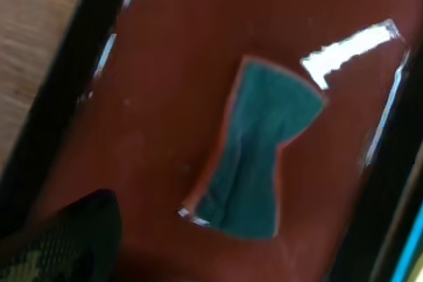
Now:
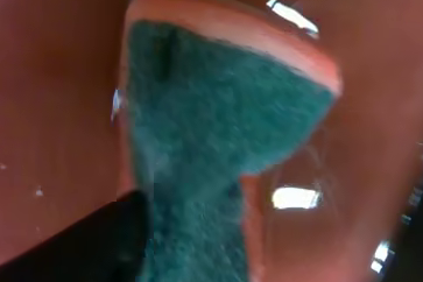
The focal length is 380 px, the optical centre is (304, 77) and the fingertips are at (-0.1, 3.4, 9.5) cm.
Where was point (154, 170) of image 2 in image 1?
[241, 133]
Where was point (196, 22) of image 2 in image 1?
[272, 67]
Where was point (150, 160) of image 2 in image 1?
[240, 128]
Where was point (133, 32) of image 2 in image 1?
[246, 64]
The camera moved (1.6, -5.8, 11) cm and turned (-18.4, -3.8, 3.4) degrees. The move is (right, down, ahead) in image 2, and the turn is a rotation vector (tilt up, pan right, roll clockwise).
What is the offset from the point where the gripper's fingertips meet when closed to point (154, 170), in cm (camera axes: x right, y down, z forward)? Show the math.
In image 1: (241, 133)
Lens distortion: small
With the camera's turn undone = (241, 133) rotated by (18.4, 3.8, -3.4) degrees = (266, 13)
Disparity in y = 13 - 170 = -157 px
Pixels from centre = 13 - 77 = -64 px
Depth = (focal length * move down - pixels from centre * move ahead) / disparity = (380 * (-5.8) - (-64) * 11) / (-157) = (-2204 - (-704)) / (-157) = -1500 / (-157) = 9.6 cm
Right of the camera = (x - centre x) * depth / focal length = (154 - 304) * 9.6 / 380 = -3.8 cm
Down from the camera = (y - centre y) * depth / focal length = (170 - 77) * 9.6 / 380 = 2.3 cm
From the fingertips = (right, down, depth) - fingertips = (-3.8, 2.3, 9.6) - (-0.1, 3.4, 9.5) = (-3.7, -1.1, 0.1) cm
Would closing now pinch that exact spot? maybe
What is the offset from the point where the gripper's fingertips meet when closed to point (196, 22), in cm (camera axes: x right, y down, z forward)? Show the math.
In image 1: (272, 67)
Lens distortion: small
With the camera's turn undone = (272, 67) rotated by (18.4, 3.8, -3.4) degrees = (292, -59)
Disparity in x = 292 - 196 = 96 px
Pixels from centre = 292 - 304 = -12 px
Depth = (focal length * move right - pixels from centre * move ahead) / disparity = (380 * 1.6 - (-12) * 11) / 96 = (608 - (-132)) / 96 = 740 / 96 = 7.7 cm
Right of the camera = (x - centre x) * depth / focal length = (196 - 304) * 7.7 / 380 = -2.2 cm
Down from the camera = (y - centre y) * depth / focal length = (22 - 77) * 7.7 / 380 = -1.1 cm
From the fingertips = (right, down, depth) - fingertips = (-2.2, -1.1, 7.7) - (-0.1, 3.4, 9.5) = (-2.1, -4.5, -1.8) cm
Would closing now pinch that exact spot? no
